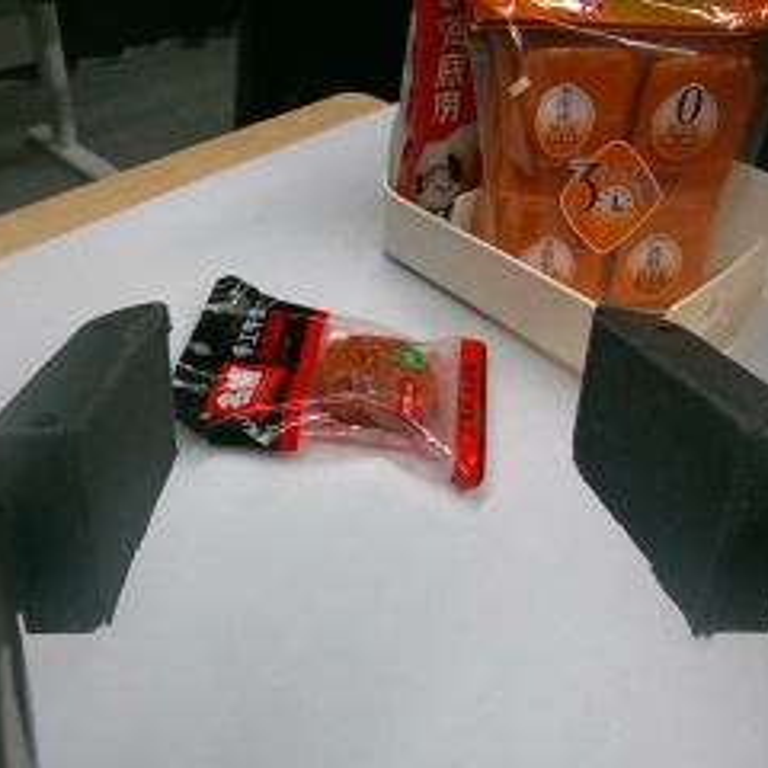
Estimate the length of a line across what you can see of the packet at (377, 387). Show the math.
Physical size ≈ 15.4 cm
Opposite edges: (185, 353), (484, 406)
Size in the image = √((484 − 185)² + (406 − 353)²) = 304 px
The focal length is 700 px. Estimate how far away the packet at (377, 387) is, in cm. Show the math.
Distance from the camera = focal length × physical size ÷ size in the image = 700 × 15.4 ÷ 304 = 35.5 cm
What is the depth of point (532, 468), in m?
0.34
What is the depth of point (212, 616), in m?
0.27
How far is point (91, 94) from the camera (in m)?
2.18
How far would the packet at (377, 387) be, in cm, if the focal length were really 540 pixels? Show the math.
Distance from the camera = focal length × physical size ÷ size in the image = 540 × 15.4 ÷ 304 = 27.4 cm
